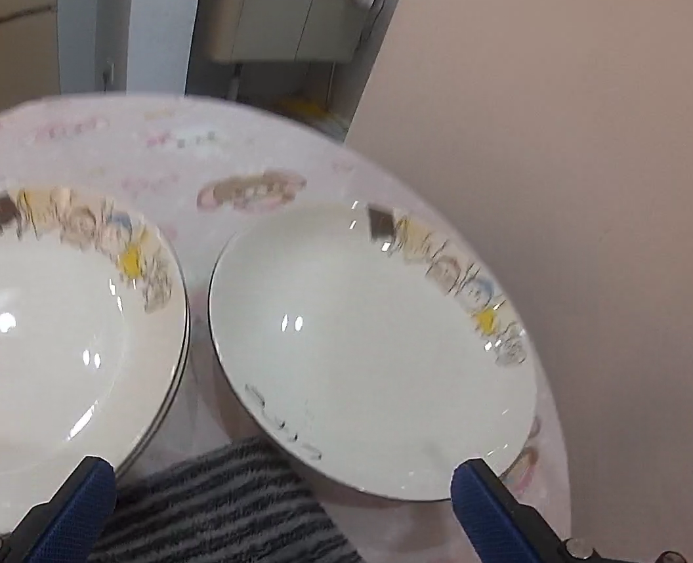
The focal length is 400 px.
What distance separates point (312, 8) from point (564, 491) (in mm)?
1752

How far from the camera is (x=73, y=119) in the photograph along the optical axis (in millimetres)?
318

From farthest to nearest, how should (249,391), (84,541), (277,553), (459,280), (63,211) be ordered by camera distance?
(459,280)
(63,211)
(249,391)
(277,553)
(84,541)

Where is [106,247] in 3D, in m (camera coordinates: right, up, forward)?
(-0.134, 0.024, 0.200)

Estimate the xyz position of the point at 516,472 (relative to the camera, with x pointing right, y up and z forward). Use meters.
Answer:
(0.114, -0.115, 0.221)

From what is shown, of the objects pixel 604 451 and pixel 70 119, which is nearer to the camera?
pixel 70 119

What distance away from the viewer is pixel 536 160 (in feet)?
1.314

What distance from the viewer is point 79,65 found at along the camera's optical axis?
1259 millimetres

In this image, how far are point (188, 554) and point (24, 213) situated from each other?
0.217m

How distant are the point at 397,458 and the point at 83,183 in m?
0.296

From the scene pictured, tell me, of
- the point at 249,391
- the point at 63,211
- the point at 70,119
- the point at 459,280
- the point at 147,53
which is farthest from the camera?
the point at 147,53

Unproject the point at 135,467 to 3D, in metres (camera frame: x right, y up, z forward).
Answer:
(-0.095, -0.083, 0.150)

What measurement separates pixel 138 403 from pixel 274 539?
78 millimetres

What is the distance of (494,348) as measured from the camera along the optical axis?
26.2 cm

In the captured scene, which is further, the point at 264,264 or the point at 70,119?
the point at 70,119

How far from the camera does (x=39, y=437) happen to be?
0.429 feet

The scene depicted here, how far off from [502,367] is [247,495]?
184 millimetres

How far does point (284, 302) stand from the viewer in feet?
0.798

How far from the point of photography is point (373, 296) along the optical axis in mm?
274

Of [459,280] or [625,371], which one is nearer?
[459,280]

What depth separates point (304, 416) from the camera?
0.196 meters

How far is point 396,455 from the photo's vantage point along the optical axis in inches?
7.58

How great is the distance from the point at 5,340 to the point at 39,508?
0.150 m
